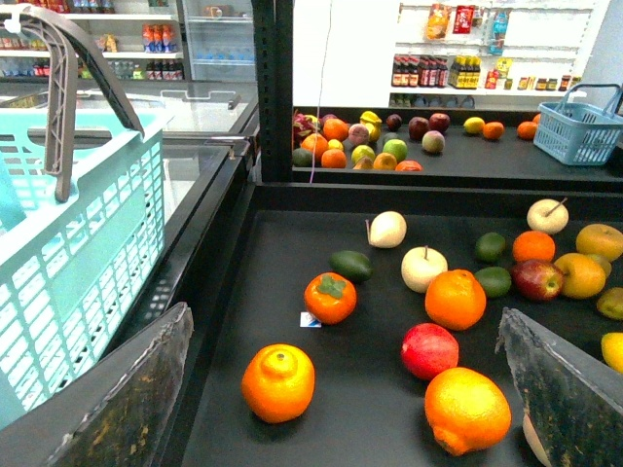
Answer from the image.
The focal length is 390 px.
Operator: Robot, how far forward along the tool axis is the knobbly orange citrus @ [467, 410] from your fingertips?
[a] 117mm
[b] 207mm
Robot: [b]
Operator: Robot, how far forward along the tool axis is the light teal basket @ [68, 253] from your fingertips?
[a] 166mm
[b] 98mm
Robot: [a]
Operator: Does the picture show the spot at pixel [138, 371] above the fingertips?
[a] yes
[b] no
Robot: [b]
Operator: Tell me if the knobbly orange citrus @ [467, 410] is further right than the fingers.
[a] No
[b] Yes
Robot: [b]
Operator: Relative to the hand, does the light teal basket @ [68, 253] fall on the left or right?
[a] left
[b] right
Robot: [a]
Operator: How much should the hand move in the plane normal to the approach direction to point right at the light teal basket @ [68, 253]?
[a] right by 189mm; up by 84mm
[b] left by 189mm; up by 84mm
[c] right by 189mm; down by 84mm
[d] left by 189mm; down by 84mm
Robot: [d]
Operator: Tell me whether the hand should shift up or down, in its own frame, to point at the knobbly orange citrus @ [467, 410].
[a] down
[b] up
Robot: [a]
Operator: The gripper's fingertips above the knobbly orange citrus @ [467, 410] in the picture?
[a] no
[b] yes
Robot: [b]
